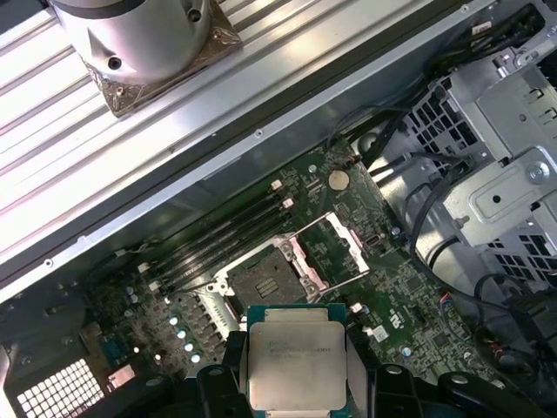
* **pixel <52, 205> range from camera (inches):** 14.4
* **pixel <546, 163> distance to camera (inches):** 10.0
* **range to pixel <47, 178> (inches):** 14.6
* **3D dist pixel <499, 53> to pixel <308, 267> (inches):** 9.0
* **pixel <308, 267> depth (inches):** 12.7
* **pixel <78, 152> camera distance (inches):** 14.7
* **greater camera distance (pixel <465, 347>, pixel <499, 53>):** pixel <465, 347>
